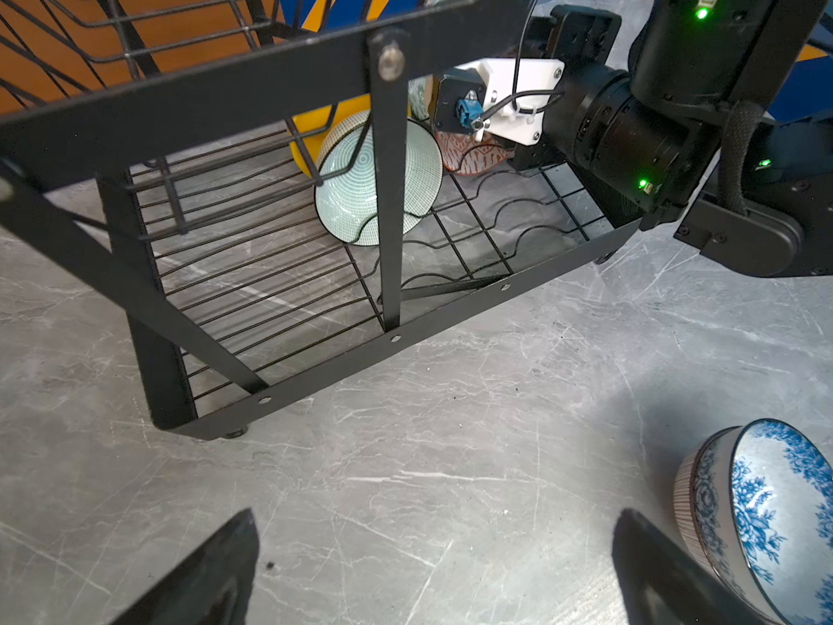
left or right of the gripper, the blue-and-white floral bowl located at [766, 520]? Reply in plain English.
right
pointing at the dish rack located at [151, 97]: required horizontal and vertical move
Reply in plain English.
You'd go 2.5 inches left and 3.7 inches up.
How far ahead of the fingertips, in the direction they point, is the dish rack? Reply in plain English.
About 1.4 inches along the axis.
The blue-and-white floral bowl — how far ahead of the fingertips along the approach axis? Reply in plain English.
4.7 inches ahead.
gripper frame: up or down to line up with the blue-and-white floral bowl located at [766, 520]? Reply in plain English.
It's down.
